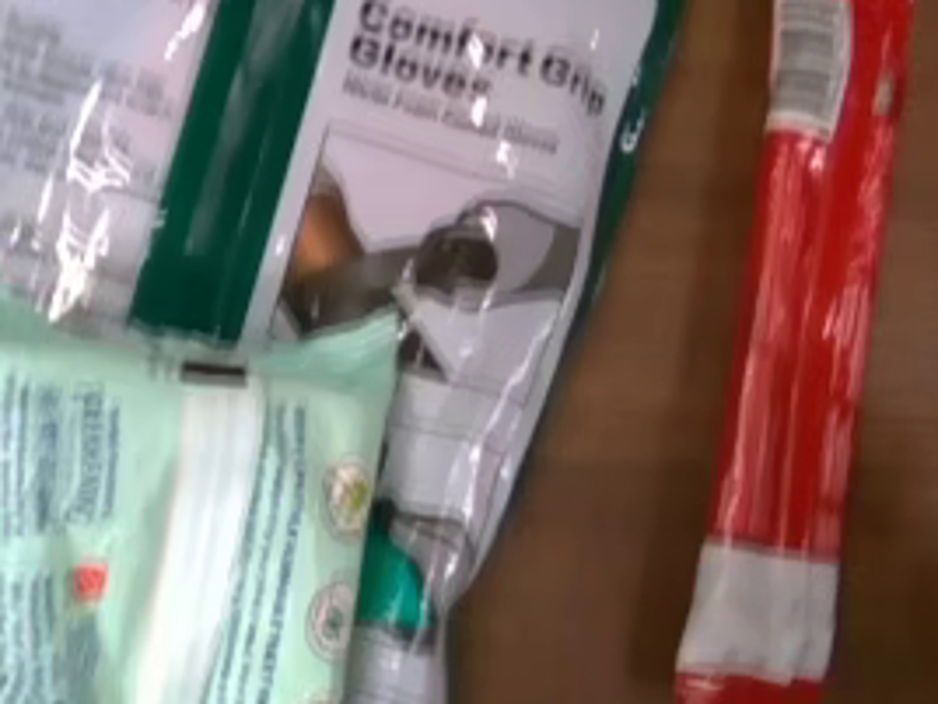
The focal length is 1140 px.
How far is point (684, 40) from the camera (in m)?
0.232
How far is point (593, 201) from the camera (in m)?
0.214
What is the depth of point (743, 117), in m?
0.233
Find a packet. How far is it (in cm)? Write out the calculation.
Position in the image: (761, 621)
Endpoints: (740, 336), (861, 353)
Apparent size = sqrt((861 - 740)^2 + (353 - 336)^2) = 122 px
Actual size ≈ 2.5 cm
Distance = focal length * actual size / apparent size = 1140 * 2.5 / 122 = 23.4 cm
